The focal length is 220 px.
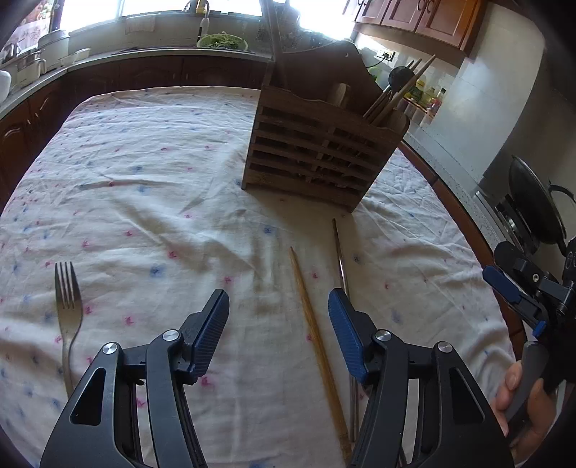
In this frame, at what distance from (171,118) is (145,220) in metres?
0.231

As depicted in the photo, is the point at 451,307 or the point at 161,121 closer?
the point at 451,307

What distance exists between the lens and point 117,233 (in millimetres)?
159

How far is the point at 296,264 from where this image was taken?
195mm

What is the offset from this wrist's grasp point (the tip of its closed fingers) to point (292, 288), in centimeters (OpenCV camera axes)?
(1.3, 0.8, 4.8)

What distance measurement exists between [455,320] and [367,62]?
1.849m

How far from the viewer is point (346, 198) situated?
0.252 m

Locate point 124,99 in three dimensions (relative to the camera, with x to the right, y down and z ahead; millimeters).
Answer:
(-316, -284, 313)

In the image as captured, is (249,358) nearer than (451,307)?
Yes

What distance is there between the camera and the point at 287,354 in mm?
143

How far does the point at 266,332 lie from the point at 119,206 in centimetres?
17.8

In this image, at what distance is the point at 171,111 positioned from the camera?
31.9 centimetres

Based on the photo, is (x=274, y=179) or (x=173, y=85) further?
(x=173, y=85)

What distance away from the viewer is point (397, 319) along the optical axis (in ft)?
0.605

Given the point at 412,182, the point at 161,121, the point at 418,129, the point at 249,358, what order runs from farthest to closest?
the point at 418,129 > the point at 412,182 > the point at 161,121 > the point at 249,358

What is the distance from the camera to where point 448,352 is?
55 millimetres

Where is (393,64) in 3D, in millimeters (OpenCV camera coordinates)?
(795, -1169, 1014)

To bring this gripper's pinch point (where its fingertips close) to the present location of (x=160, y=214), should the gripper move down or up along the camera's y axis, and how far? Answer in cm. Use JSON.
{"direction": "up", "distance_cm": 5.5}

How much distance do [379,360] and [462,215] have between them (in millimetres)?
536

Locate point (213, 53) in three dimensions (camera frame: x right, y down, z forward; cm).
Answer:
(-30.7, -88.8, 77.2)

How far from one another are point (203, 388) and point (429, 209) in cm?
43.8

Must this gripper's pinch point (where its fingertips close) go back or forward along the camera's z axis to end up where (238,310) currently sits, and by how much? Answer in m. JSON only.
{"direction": "forward", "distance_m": 0.024}

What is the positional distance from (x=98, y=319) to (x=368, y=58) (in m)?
2.021

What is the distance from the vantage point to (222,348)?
134mm

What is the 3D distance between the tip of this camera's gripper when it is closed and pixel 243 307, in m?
0.040

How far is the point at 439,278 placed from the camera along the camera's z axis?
0.239 m

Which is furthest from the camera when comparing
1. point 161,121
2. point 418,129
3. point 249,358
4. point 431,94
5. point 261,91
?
point 431,94
